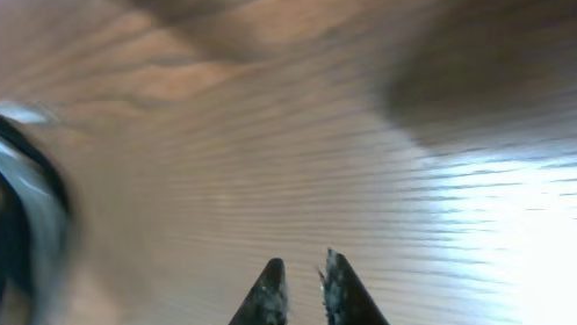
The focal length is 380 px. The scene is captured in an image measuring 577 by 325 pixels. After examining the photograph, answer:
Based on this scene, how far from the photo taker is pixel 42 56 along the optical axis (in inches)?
10.07

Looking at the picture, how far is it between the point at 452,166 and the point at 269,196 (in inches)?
3.25

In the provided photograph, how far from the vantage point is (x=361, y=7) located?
0.350ft

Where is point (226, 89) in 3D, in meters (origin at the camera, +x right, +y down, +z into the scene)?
(-0.025, -0.030, 0.156)

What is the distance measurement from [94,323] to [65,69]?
1.376 feet

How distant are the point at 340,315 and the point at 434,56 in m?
0.071

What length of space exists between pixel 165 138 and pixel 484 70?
6.25 inches

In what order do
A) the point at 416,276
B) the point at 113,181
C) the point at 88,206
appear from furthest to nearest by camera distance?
1. the point at 88,206
2. the point at 113,181
3. the point at 416,276

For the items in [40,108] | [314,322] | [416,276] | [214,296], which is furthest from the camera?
[40,108]

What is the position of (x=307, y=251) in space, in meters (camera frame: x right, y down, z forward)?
(0.008, 0.040, 0.168)

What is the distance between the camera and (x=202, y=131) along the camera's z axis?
0.587ft

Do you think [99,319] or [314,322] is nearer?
[314,322]

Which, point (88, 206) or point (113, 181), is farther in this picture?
point (88, 206)

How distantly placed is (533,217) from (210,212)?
0.498 ft

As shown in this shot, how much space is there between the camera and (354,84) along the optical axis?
118mm

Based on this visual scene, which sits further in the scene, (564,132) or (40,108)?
(40,108)

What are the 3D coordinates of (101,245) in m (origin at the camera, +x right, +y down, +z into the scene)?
(-0.174, 0.077, 0.354)

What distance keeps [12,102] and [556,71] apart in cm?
39.9

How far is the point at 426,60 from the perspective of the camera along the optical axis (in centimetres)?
10.2

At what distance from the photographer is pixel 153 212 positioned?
250 mm

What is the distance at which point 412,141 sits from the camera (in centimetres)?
11.4

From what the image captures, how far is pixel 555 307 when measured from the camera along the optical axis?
0.355ft

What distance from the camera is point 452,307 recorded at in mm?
132
